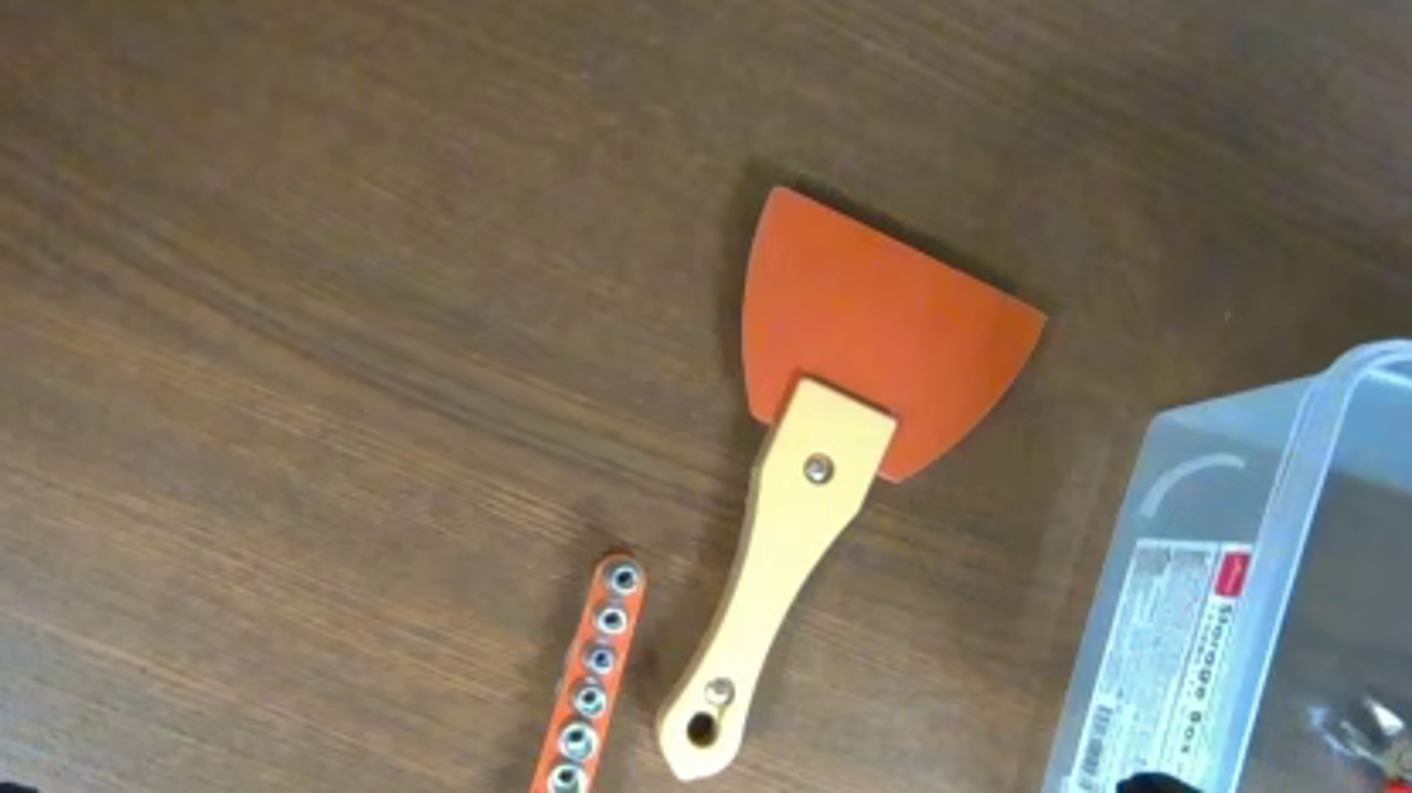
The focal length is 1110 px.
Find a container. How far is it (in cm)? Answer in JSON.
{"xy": [1393, 532], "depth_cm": 37.5}
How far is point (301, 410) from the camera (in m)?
0.35
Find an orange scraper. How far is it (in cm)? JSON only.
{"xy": [889, 345], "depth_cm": 35.1}
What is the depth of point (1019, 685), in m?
0.36
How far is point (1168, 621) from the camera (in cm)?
31.2
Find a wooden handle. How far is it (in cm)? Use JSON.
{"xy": [828, 444], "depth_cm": 34.7}
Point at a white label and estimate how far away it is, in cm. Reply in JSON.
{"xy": [1151, 702], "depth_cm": 30.7}
